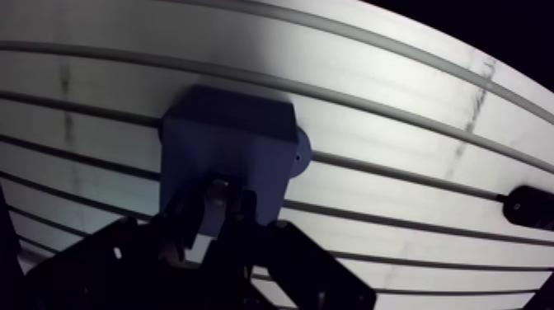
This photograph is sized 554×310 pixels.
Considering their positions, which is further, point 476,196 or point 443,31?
point 476,196

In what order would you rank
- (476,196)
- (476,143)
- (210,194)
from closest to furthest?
(210,194), (476,143), (476,196)

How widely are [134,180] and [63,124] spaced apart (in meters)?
0.087

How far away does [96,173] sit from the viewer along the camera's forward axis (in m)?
0.261

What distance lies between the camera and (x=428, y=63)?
0.705ft

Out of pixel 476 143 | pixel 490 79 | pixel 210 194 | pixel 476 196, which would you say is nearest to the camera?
pixel 210 194

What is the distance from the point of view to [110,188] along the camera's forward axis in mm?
268

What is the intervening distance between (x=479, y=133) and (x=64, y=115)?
367 mm

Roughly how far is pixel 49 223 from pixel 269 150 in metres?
0.302

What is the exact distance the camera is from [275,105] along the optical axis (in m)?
0.217

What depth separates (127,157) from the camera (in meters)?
0.252

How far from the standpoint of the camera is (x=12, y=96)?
0.227m

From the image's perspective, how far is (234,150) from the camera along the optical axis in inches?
6.65

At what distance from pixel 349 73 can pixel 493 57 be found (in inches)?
5.08

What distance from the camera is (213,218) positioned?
0.189 meters

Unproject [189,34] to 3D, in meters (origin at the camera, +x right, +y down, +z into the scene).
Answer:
(-0.060, -0.092, 0.205)

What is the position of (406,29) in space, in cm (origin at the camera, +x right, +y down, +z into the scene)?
(9.6, -9.7, 20.0)

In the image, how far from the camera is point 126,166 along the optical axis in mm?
263

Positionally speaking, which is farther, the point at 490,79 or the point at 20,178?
the point at 20,178

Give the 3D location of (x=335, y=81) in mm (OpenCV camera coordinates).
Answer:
(45, -59, 220)

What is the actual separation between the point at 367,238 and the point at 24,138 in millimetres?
357

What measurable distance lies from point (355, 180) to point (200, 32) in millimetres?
169

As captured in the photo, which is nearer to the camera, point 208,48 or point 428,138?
point 208,48
